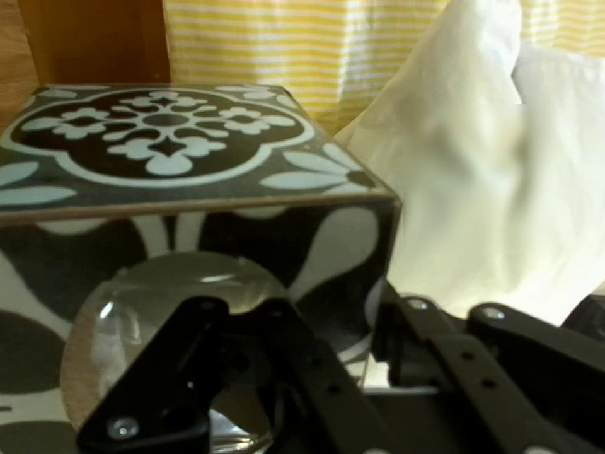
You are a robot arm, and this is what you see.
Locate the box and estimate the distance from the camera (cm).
(165, 145), 14.4 cm
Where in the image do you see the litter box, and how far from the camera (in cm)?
I can't see the litter box here.
